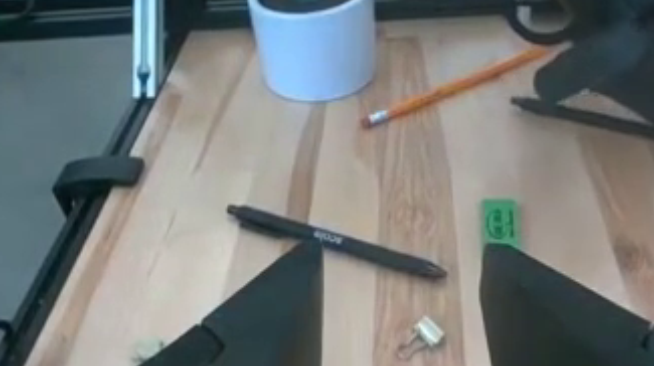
Operator: If the green eraser seen at (498, 208) were picked up and set down at the black pen seen at (256, 220), which way would it have moved across the image: left or right?
Robot: Left
Operator: Is the tool center point of the end effector to the right of the small metal clip seen at (427, 332)?
Robot: No
Operator: In the image, is the green eraser seen at (498, 208) up or down from the small metal clip seen at (427, 332)?
Robot: Up
Operator: Answer down or up: on screen, which way is the small metal clip seen at (427, 332) from the black pen seen at (256, 220)?
Robot: Down
